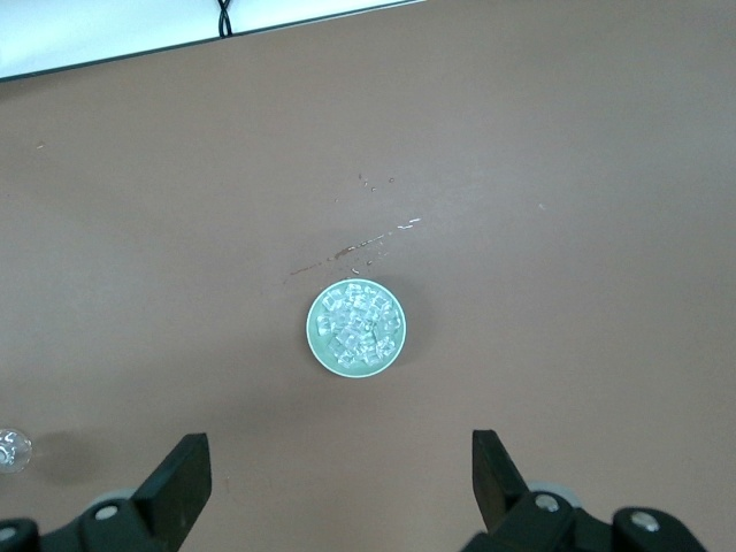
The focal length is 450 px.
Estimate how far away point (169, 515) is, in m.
0.119
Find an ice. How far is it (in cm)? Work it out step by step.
Location: (357, 327)
Endpoints: (317, 325), (400, 325)
Size in pixels = 400 - 317 = 83 px
Real size ≈ 11.4 cm
Depth = focal length * real size / size in pixels = 450 * 11.4 / 83 = 61.8 cm
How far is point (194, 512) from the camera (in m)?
0.134
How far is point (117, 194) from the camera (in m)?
0.645
